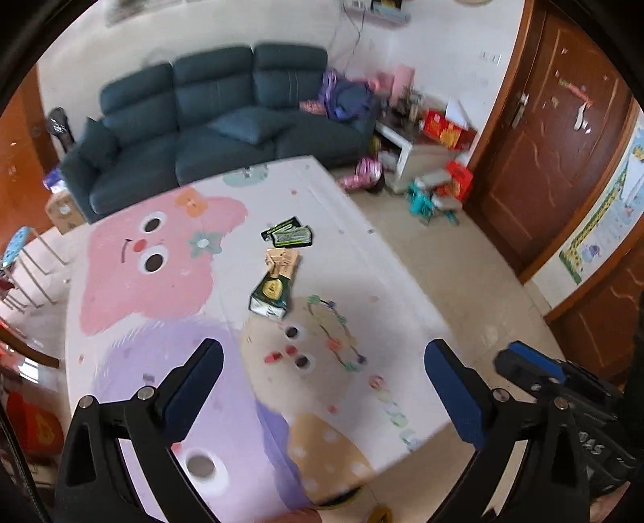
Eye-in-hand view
**Tell me the distance between pixel 328,66 and the cartoon-print cloth @ 169,342.**
Approximately 215.9 cm

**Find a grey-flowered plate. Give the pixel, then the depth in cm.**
I don't see any grey-flowered plate in this image.

**Give me the depth of the dark blue three-seat sofa @ 226,121.**
Approximately 109.9 cm

**How far back from the lens is pixel 451,146?**
Approximately 137.3 cm

**At which pixel can you see a low white side table, and how far away, in cm?**
407,153, 136.7 cm

